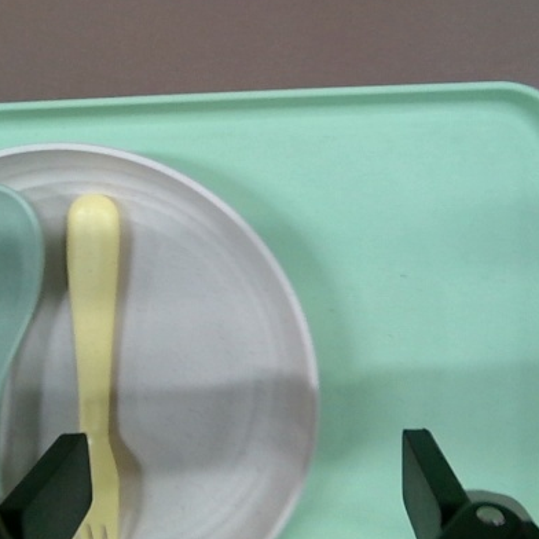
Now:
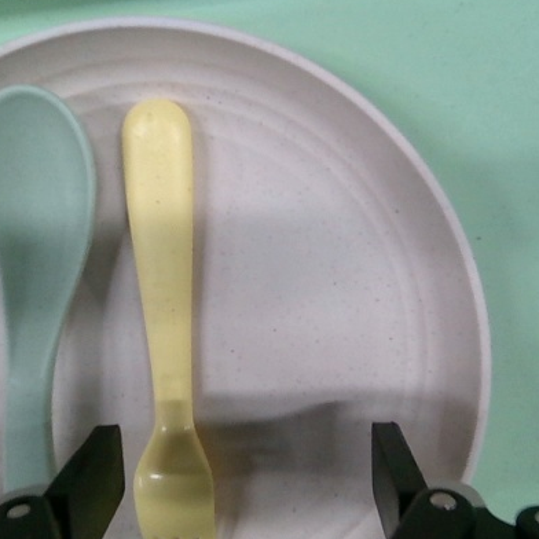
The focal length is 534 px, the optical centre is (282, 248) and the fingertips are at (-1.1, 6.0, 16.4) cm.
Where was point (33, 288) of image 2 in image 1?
out of view
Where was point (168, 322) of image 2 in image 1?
[93, 359]
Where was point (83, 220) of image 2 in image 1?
[33, 282]
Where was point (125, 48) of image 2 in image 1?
[72, 160]
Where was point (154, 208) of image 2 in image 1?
[87, 275]
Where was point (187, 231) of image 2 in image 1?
[111, 293]
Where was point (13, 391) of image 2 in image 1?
out of view
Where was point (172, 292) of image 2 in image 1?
[97, 337]
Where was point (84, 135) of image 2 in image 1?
[37, 222]
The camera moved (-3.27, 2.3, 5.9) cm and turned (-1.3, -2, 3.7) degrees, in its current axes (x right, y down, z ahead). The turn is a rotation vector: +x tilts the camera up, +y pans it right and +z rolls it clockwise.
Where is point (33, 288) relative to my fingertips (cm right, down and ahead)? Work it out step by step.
Match in image 1: out of view, so can't triangulate
Depth: about 16.3 cm
Right of the camera = (x - centre x) * depth / focal length = (33 - 282) * 16.3 / 534 = -7.6 cm
Down from the camera = (y - centre y) * depth / focal length = (288 - 248) * 16.3 / 534 = 1.2 cm
Offset = (right, down, depth) - fingertips = (-7.6, 1.2, 16.3) - (-1.1, 6.0, 16.4) = (-6.5, -4.8, -0.1) cm
Between the fingers? no
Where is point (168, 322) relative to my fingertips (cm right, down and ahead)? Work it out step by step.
Match in image 1: (93, 359)
Lens distortion: small
Without the rotation = (93, 359) rotated by (1.3, 2, -3.7) degrees = (122, 356)
Parallax in x = 122 - 168 = -46 px
Pixels from centre = 122 - 282 = -160 px
Depth = (focal length * move right - pixels from centre * move ahead) / parallax = (534 * (-3.27) - (-160) * 5.9) / (-46) = (-1746.18 - (-944)) / (-46) = -802.18 / (-46) = 17.4 cm
Right of the camera = (x - centre x) * depth / focal length = (168 - 282) * 17.4 / 534 = -3.7 cm
Down from the camera = (y - centre y) * depth / focal length = (322 - 248) * 17.4 / 534 = 2.4 cm
Offset = (right, down, depth) - fingertips = (-3.7, 2.4, 17.4) - (-1.1, 6.0, 16.4) = (-2.6, -3.6, 1.0) cm
Between the fingers? no
